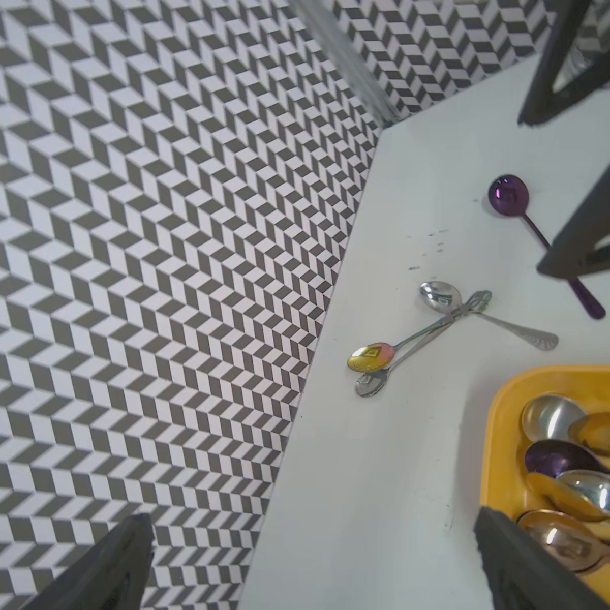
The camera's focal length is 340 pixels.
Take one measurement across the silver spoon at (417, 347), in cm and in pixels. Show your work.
True span ≈ 20.6 cm
Edge pixels: (356, 393), (491, 294)
Apparent span = √((491 - 356)² + (393 - 294)²) = 167 px
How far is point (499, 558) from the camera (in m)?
0.074
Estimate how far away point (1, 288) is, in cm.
35.4
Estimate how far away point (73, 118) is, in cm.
38.8
